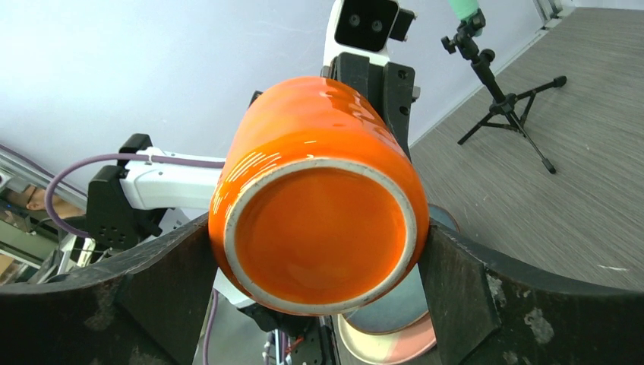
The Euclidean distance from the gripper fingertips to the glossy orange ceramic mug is 0.034 m.
